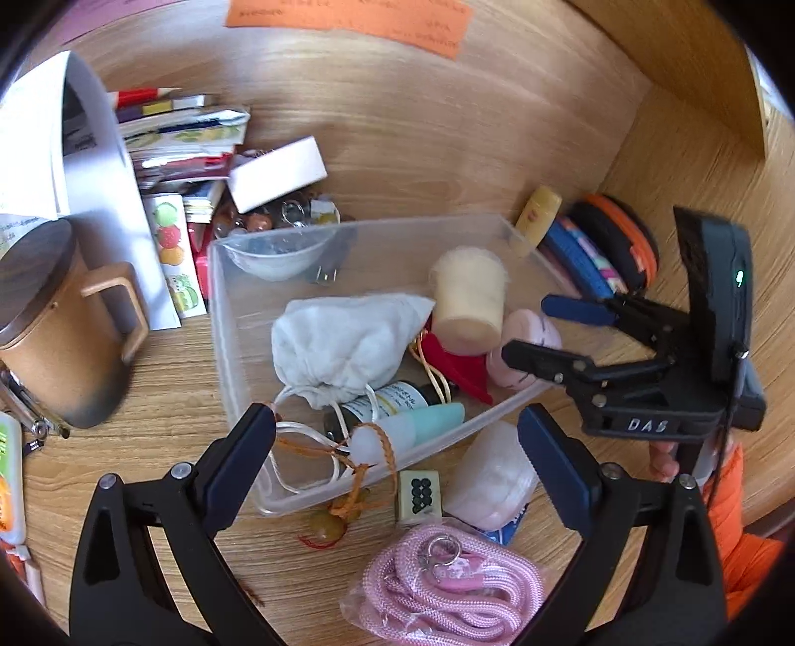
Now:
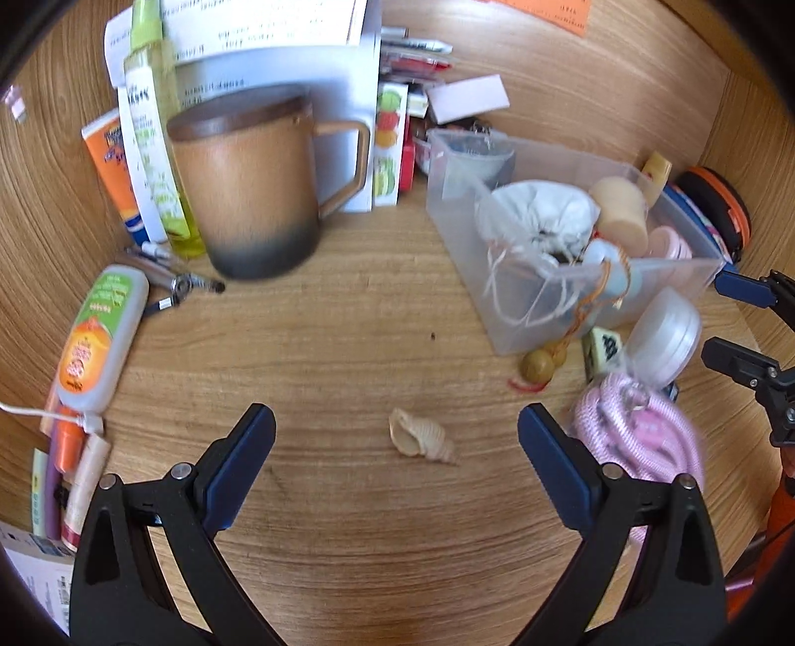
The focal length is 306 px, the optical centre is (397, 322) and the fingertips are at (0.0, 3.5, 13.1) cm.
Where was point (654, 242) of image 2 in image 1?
[509, 330]
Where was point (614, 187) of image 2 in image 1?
[462, 265]
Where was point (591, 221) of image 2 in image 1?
[397, 352]
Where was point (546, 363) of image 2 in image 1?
[328, 529]
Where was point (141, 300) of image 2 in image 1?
[18, 442]
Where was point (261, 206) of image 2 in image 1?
[60, 386]
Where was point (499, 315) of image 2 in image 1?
[274, 485]
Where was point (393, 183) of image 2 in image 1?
[195, 295]
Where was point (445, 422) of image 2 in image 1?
[242, 574]
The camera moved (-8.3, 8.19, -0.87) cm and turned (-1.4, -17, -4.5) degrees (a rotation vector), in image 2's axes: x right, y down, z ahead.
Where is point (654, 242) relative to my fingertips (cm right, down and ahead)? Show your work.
Same point in image 1: (509, 330)
Lens distortion: too large to triangulate
Estimated depth ≈ 19.5 cm
Right of the camera ≈ 23.1 cm
Down from the camera ≈ -7.1 cm
Offset = (right, down, depth) − fingertips = (23.1, -7.1, 19.5) − (0.0, 3.5, 13.1) = (23.1, -10.6, 6.4) cm
Between the fingers? no
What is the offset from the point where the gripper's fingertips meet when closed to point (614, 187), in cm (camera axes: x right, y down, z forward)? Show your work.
Same point in image 1: (462, 265)
Lens distortion: too large to triangulate
Estimated depth ≈ 20.8 cm
Right of the camera ≈ 19.9 cm
Down from the camera ≈ -12.3 cm
Offset = (right, down, depth) − fingertips = (19.9, -12.3, 20.8) − (0.0, 3.5, 13.1) = (19.9, -15.8, 7.7) cm
Between the fingers? no
